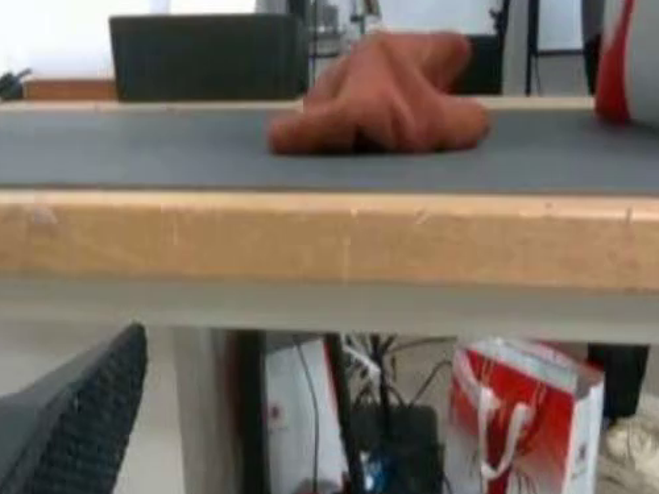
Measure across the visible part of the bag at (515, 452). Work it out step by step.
Actual span ≈ 32.0 cm
Endpoints: (445, 446), (595, 460)
Span in pixels = √((595 - 445)² + (460 - 446)²) = 151 px
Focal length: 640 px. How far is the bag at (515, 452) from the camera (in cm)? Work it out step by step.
Depth = focal length × actual span / span in pixels = 640 × 32.0 / 151 = 135.6 cm
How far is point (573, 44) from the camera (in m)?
2.61
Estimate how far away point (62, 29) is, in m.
0.91
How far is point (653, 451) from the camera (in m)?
1.56
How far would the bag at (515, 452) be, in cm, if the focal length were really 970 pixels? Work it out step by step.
Depth = focal length × actual span / span in pixels = 970 × 32.0 / 151 = 205.6 cm
